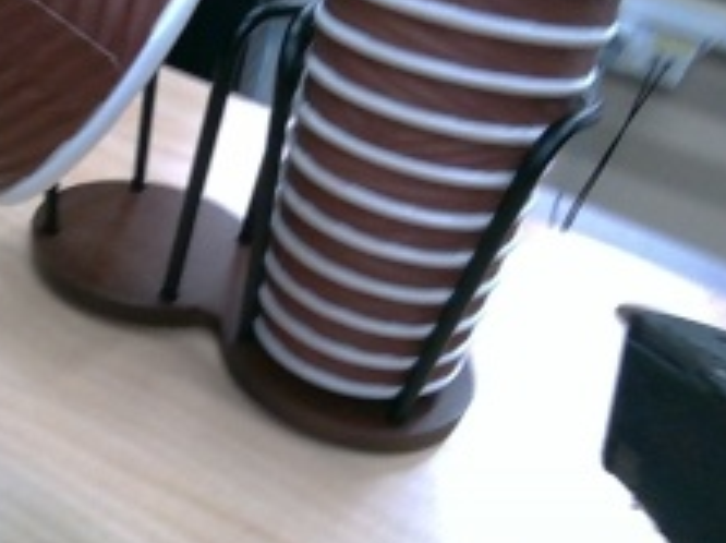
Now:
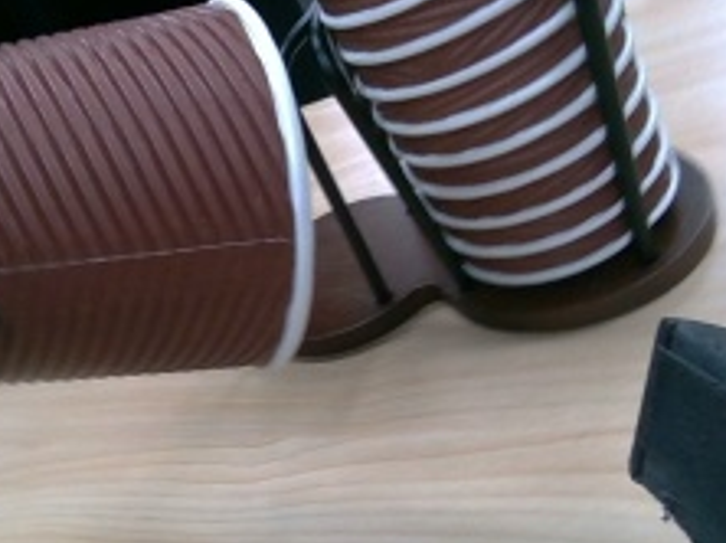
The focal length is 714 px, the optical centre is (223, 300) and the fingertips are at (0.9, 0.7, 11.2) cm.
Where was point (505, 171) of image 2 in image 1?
[353, 266]
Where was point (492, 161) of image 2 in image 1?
[350, 250]
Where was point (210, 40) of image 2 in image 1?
out of view
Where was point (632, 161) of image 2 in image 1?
[449, 335]
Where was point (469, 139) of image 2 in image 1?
[349, 216]
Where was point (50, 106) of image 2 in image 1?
out of view
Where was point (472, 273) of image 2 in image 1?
[258, 329]
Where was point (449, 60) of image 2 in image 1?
[391, 139]
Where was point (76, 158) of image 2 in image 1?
out of view
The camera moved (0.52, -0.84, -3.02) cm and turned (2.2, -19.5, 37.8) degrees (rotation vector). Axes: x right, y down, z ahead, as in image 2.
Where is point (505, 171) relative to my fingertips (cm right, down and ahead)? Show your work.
Same point in image 1: (353, 266)
Lens distortion: small
Corrected for the turn = (353, 266) rotated by (-2.2, 19.5, -37.8) degrees = (564, 124)
Shift in x = 564 - 505 = 59 px
Pixels from centre = 564 - 223 = 341 px
Depth = (focal length * move right - pixels from centre * move ahead) / shift = (714 * 0.52 - 341 * (-3.02)) / 59 = (371.28 - (-1029.82)) / 59 = 1401.1 / 59 = 23.7 cm
Right of the camera = (x - centre x) * depth / focal length = (505 - 223) * 23.7 / 714 = 9.4 cm
Down from the camera = (y - centre y) * depth / focal length = (171 - 300) * 23.7 / 714 = -4.3 cm
Offset = (right, down, depth) - fingertips = (9.4, -4.3, 23.7) - (0.9, 0.7, 11.2) = (8.5, -5.0, 12.5) cm
Between the fingers? no
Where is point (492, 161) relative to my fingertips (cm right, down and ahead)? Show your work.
Same point in image 1: (350, 250)
Lens distortion: small
Corrected for the turn = (350, 250) rotated by (-2.2, 19.5, -37.8) degrees = (549, 113)
Shift in x = 549 - 492 = 57 px
Pixels from centre = 549 - 223 = 326 px
Depth = (focal length * move right - pixels from centre * move ahead) / shift = (714 * 0.52 - 326 * (-3.02)) / 57 = (371.28 - (-984.52)) / 57 = 1355.8 / 57 = 23.8 cm
Right of the camera = (x - centre x) * depth / focal length = (492 - 223) * 23.8 / 714 = 9.0 cm
Down from the camera = (y - centre y) * depth / focal length = (161 - 300) * 23.8 / 714 = -4.6 cm
Offset = (right, down, depth) - fingertips = (9.0, -4.6, 23.8) - (0.9, 0.7, 11.2) = (8.1, -5.3, 12.6) cm
Between the fingers? no
